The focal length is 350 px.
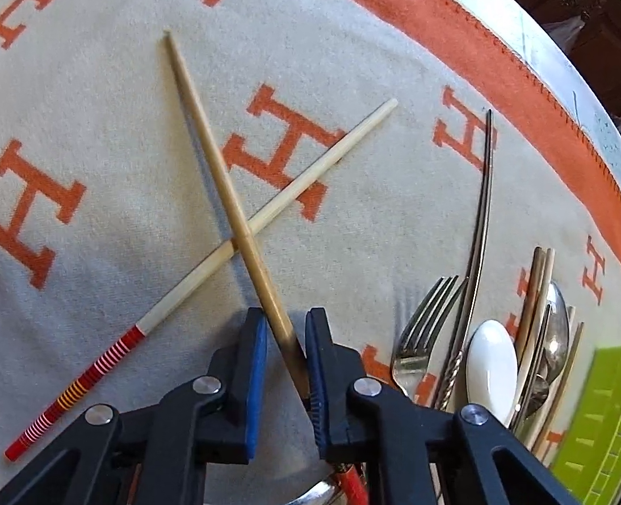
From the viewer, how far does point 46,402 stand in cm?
9.9

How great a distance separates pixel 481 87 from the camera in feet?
0.611

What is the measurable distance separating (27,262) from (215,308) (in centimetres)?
7.8

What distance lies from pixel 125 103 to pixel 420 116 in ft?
0.463

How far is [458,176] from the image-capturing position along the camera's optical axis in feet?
0.555

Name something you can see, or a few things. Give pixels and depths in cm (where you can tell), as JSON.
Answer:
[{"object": "orange-and-cream cloth", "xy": [66, 84], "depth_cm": 11.0}, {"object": "green tray", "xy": [611, 421]}, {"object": "long metal utensil", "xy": [481, 215], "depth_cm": 17.2}, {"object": "fork", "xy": [424, 330], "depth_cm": 14.8}]

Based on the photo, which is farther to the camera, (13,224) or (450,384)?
(450,384)

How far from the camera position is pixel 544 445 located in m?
0.186

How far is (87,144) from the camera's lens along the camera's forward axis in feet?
0.369

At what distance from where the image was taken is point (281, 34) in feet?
0.472

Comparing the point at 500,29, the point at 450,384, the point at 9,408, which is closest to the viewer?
the point at 9,408

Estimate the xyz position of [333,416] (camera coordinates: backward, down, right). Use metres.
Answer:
(-0.072, 0.037, 0.006)

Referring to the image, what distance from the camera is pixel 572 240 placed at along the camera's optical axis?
207mm

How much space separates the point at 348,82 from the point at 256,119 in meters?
0.051

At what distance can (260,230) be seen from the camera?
13.3cm

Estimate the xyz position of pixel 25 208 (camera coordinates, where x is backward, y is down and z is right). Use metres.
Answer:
(-0.102, -0.016, -0.110)

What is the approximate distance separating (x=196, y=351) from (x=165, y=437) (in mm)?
64

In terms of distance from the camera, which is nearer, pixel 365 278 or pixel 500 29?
pixel 365 278
